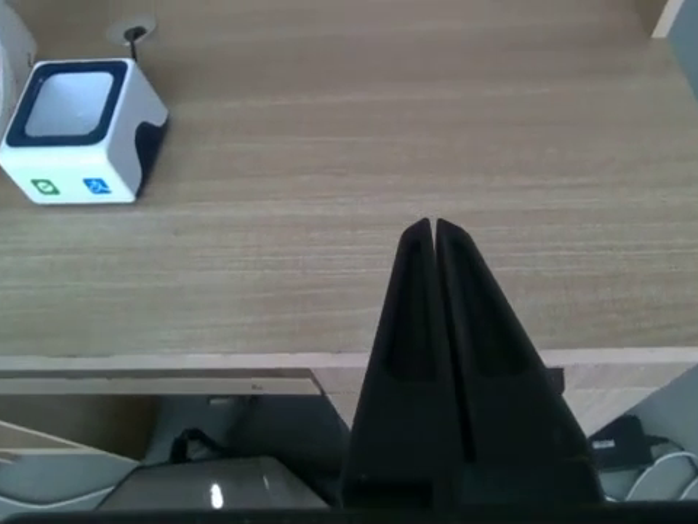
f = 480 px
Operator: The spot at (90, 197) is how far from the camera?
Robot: 40.0 cm.
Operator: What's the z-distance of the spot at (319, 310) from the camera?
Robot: 34.4 cm.
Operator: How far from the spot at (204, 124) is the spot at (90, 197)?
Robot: 12.7 cm.
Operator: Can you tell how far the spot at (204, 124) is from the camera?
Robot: 47.1 cm.
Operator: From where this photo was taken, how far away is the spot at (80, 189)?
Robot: 39.3 cm.
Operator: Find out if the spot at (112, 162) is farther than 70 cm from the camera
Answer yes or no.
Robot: No.
